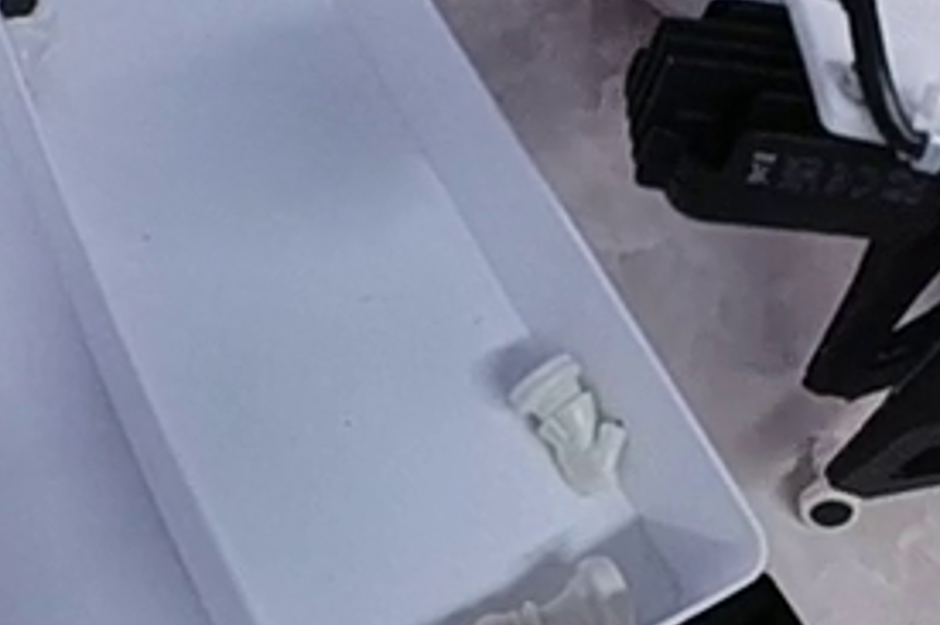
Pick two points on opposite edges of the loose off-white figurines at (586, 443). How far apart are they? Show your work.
True size: about 3.2 cm
Edges: (534, 371), (617, 484)
Size in the image = sqrt((617 - 534)^2 + (484 - 371)^2) = 140 px
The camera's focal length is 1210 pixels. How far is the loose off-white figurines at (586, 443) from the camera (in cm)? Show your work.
Depth = focal length * true size / size in the image = 1210 * 3.2 / 140 = 27.7 cm
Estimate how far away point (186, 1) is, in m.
0.31
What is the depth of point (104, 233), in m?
0.27
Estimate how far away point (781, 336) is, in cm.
32.5
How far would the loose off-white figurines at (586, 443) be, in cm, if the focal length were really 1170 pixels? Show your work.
Depth = focal length * true size / size in the image = 1170 * 3.2 / 140 = 26.7 cm
